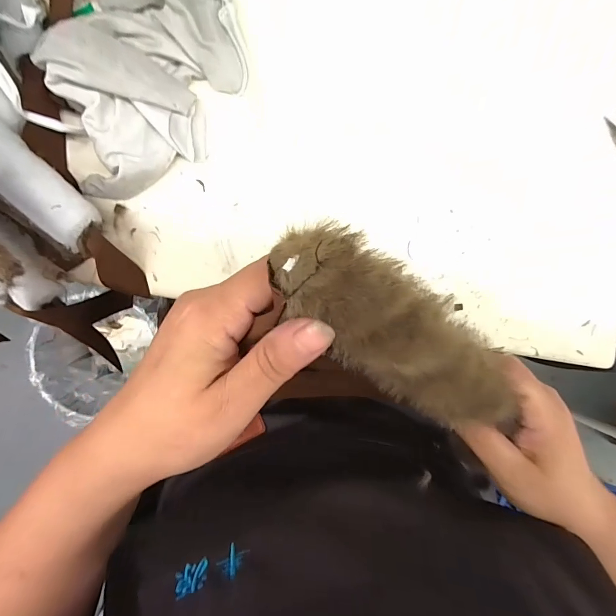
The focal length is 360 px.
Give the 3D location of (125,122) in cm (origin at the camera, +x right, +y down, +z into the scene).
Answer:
(-12.0, -12.0, 23.0)

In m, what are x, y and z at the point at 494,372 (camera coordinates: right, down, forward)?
(0.101, 0.036, 0.201)

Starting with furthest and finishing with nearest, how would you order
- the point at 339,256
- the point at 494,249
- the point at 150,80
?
the point at 494,249 > the point at 150,80 > the point at 339,256

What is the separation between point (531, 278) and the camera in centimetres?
30.0

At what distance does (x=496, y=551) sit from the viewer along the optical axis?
8.04 inches

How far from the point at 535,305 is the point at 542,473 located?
0.136 metres

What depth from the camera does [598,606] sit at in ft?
0.587

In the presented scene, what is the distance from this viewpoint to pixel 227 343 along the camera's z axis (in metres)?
0.154

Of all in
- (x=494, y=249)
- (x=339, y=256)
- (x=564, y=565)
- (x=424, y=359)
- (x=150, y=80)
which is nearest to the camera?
(x=339, y=256)

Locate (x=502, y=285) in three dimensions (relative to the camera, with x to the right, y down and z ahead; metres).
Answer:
(0.152, -0.017, 0.293)

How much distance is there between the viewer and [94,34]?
0.204 meters

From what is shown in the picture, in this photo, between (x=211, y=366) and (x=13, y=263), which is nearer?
(x=211, y=366)

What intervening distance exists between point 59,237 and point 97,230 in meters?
0.024

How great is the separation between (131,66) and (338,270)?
19.4cm

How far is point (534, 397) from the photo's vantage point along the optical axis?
21.5 cm

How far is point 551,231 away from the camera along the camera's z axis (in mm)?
300

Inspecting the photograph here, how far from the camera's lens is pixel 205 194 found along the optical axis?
0.868 ft

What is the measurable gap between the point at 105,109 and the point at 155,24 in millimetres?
73

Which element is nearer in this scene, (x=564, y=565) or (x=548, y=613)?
(x=548, y=613)

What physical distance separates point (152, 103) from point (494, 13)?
1.503 ft

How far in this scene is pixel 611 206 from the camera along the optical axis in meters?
0.299

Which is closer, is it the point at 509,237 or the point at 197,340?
the point at 197,340

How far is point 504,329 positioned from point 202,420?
253 mm
